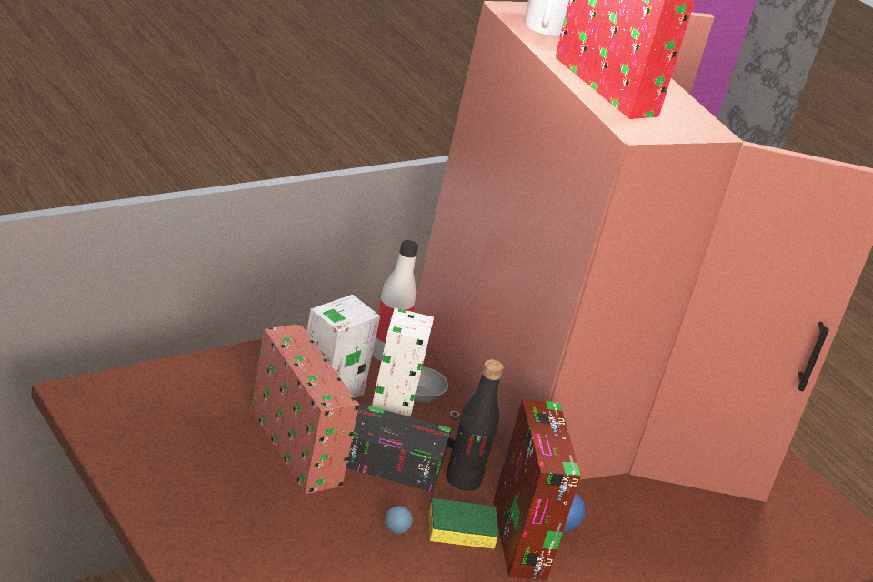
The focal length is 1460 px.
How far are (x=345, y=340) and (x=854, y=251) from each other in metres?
0.819

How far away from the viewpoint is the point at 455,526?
223.6cm

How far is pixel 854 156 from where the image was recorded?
5540 mm

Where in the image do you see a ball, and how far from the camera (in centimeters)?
[398, 519], 221.9 centimeters

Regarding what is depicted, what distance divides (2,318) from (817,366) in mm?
1367

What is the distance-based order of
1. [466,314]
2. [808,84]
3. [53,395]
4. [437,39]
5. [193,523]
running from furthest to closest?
[808,84] > [437,39] > [466,314] > [53,395] > [193,523]

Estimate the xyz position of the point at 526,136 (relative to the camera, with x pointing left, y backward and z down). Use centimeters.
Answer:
(-14.2, -231.6, -24.5)

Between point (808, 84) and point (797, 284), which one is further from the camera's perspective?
point (808, 84)

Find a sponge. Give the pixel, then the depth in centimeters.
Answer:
(463, 523), 224.6 centimeters

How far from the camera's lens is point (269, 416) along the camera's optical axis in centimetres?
236.2

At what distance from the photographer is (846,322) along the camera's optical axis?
14.666 ft

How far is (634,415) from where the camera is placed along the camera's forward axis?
2.404 meters

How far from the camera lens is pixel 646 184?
6.949 ft

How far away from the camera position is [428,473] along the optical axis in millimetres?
2323

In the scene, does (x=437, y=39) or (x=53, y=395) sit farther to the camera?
(x=437, y=39)

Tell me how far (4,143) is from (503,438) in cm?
248.6

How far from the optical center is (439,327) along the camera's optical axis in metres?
2.648

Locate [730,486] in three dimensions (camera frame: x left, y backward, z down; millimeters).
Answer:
(-499, -2475, 331)

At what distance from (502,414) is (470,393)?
0.118 meters
